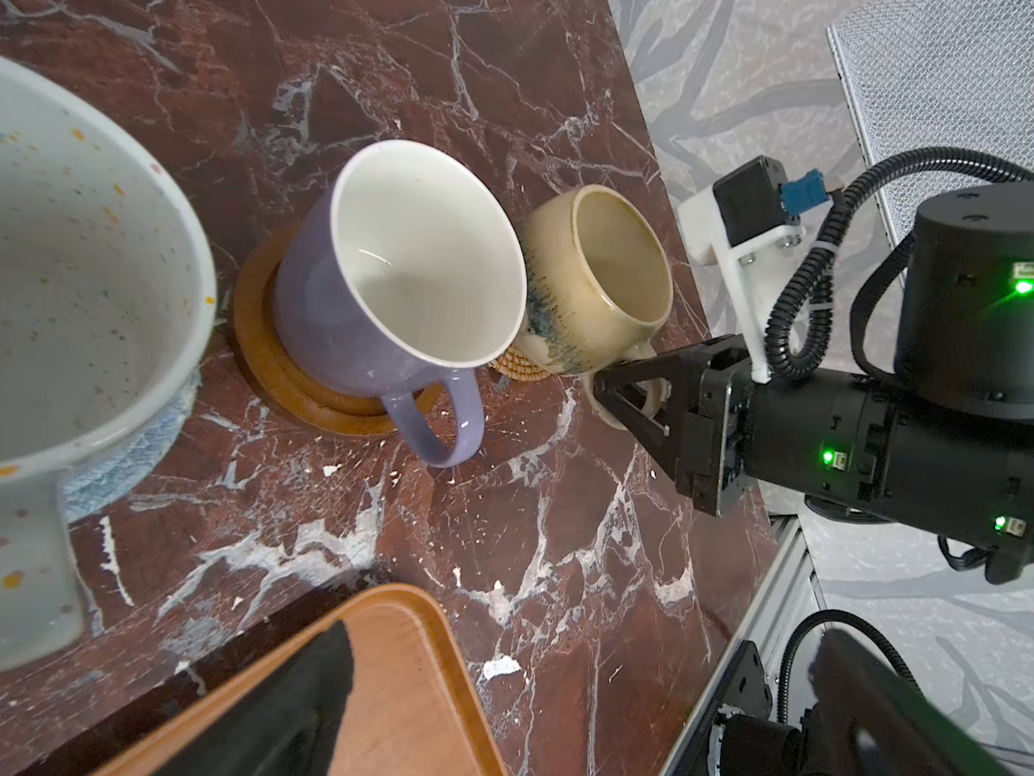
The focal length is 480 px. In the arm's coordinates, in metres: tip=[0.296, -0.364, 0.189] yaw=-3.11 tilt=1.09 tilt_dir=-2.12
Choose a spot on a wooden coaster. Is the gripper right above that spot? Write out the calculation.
Wooden coaster: at (338, 413)
Where the gripper would land: (278, 619)
Offset right in the image ≈ 0.006 m
Offset up in the image ≈ 0.086 m
Image right, in the arm's axes = (cos(yaw), sin(yaw)) = (cos(-3.11), sin(-3.11)) = (-1.000, -0.032)
Image up, in the arm's axes = (-sin(yaw), cos(yaw)) = (0.032, -1.000)
Move = offset right × image right + offset up × image up = 0.006 × (-1.000, -0.032) + 0.086 × (0.032, -1.000) = (-0.003, -0.086) m
Goal = tip + move = (0.296, -0.364) + (-0.003, -0.086) = (0.293, -0.450) m
Distance to move = √((-0.003)² + (-0.086)²) = 0.086 m
Lined up (within 0.02 m)? 0.086 ≥ 0.02, so no
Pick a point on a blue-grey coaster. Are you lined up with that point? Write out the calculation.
Blue-grey coaster: at (110, 479)
Where the gripper would land: (278, 619)
Offset right in the image ≈ -0.066 m
Offset up in the image ≈ 0.047 m
Image right, in the arm's axes = (cos(yaw), sin(yaw)) = (cos(-3.11), sin(-3.11)) = (-1.000, -0.032)
Image up, in the arm's axes = (-sin(yaw), cos(yaw)) = (0.032, -1.000)
Move = offset right × image right + offset up × image up = -0.066 × (-1.000, -0.032) + 0.047 × (0.032, -1.000) = (0.068, -0.045) m
Goal = tip + move = (0.296, -0.364) + (0.068, -0.045) = (0.364, -0.409) m
Distance to move = √(0.068² + (-0.045)²) = 0.082 m
Lined up (within 0.02 m)? 0.082 ≥ 0.02, so no
